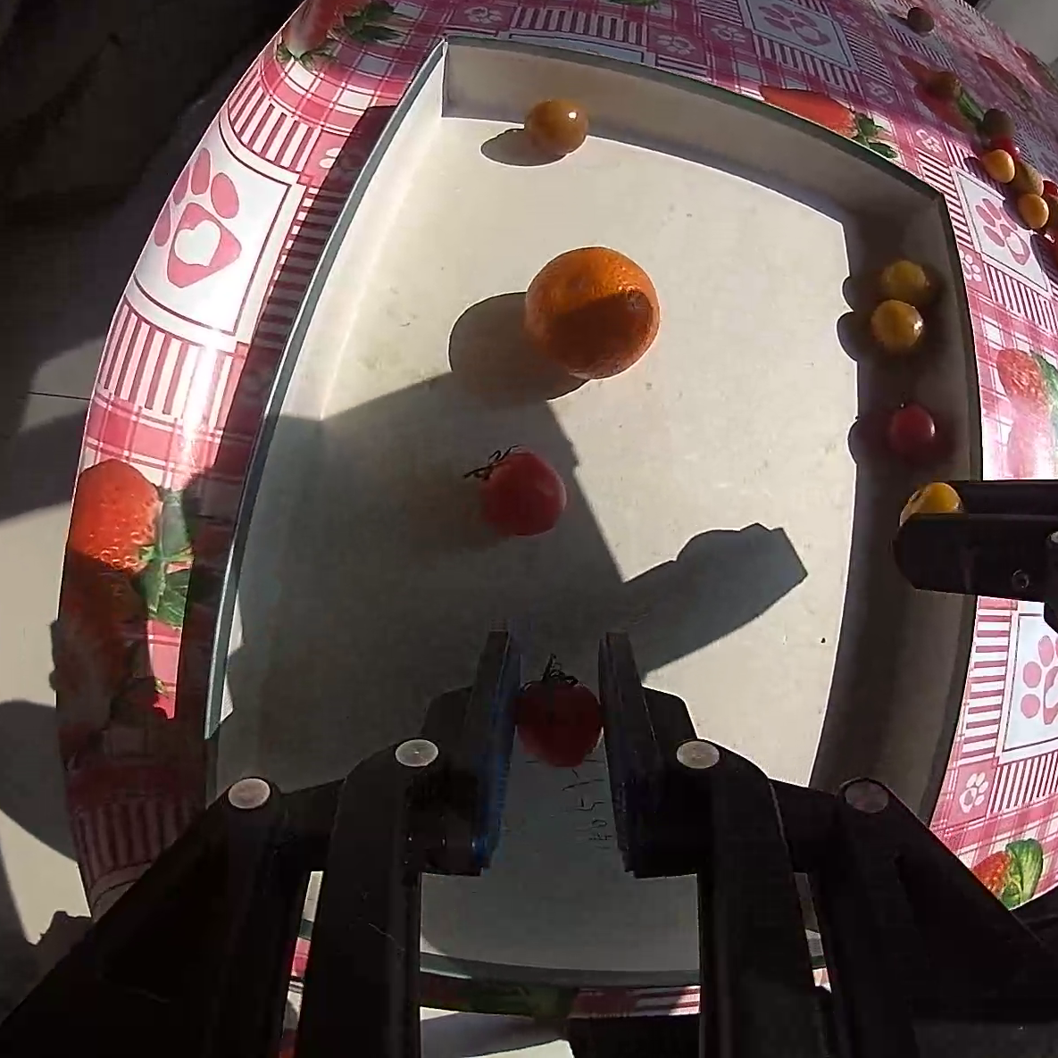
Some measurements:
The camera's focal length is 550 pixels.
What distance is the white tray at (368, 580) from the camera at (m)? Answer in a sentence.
The white tray at (368, 580) appears at a camera distance of 0.150 metres.
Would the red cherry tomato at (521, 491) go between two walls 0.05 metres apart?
yes
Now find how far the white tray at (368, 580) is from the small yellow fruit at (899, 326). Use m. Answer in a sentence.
As the crow flies, the small yellow fruit at (899, 326) to the white tray at (368, 580) is 0.199 metres.
